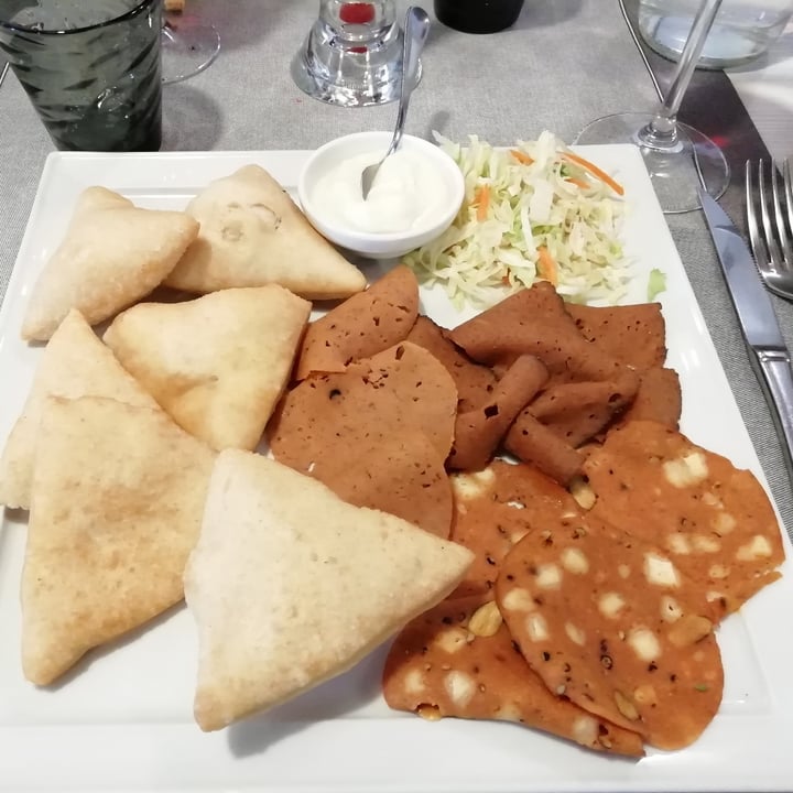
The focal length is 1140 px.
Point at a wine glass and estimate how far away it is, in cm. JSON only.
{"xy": [186, 46], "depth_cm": 68.3}
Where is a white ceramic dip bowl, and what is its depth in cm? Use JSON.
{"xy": [390, 201], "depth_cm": 52.0}
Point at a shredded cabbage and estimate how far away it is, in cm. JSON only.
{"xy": [527, 227], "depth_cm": 53.9}
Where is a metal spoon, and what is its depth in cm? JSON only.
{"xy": [408, 85], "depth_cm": 56.7}
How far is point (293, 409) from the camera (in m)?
0.476
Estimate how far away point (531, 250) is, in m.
0.535
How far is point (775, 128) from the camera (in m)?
0.648
